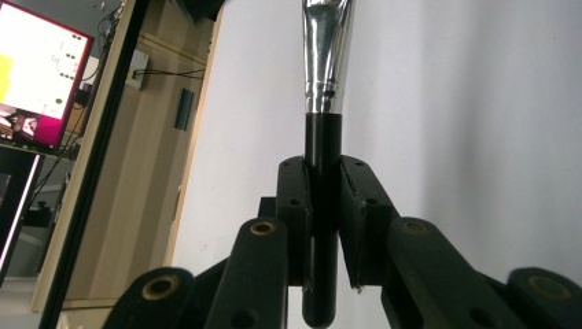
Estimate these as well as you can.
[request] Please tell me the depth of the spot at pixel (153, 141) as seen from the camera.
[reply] Approximately 139 cm.
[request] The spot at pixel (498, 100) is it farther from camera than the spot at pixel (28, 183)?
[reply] no
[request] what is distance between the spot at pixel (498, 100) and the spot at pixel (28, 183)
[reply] About 185 cm.
